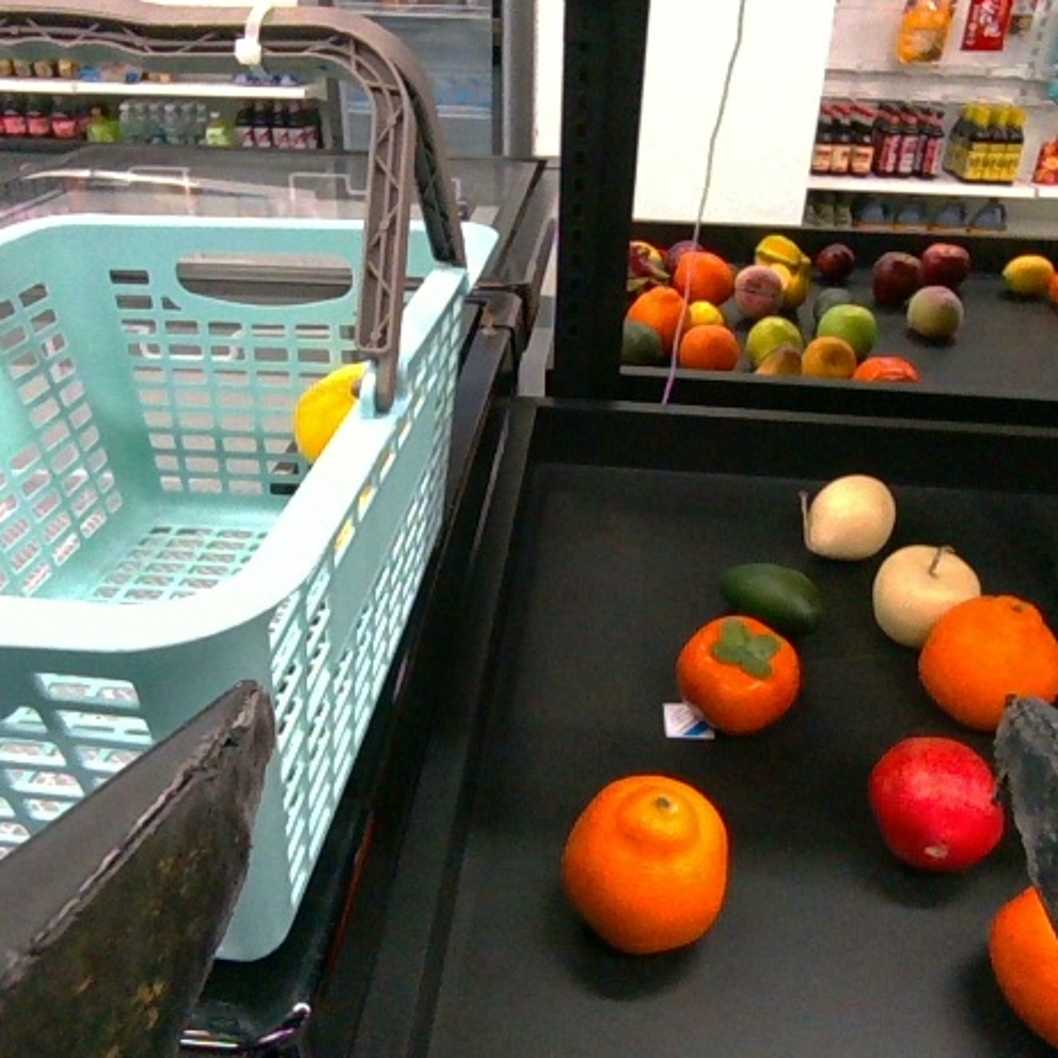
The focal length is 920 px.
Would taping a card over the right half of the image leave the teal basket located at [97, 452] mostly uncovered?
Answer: Yes.
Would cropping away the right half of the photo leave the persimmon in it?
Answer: No.
